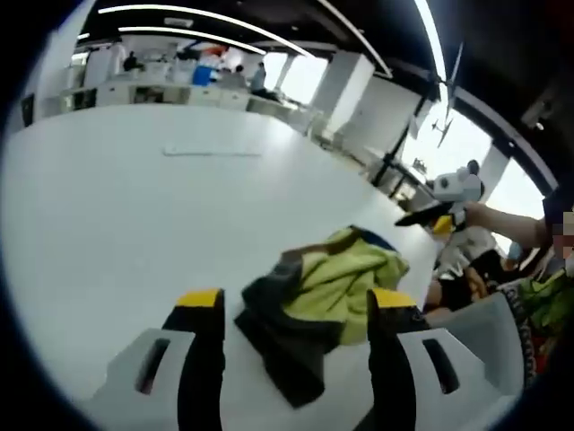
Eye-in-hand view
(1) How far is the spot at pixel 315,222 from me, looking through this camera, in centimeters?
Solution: 37.0 cm
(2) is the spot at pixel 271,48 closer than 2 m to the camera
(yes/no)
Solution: no
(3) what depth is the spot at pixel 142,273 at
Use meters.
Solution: 0.153 m
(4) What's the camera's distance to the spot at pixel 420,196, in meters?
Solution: 1.982 m
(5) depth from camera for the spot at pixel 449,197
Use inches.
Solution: 11.5 in
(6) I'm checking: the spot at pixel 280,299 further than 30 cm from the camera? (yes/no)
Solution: no
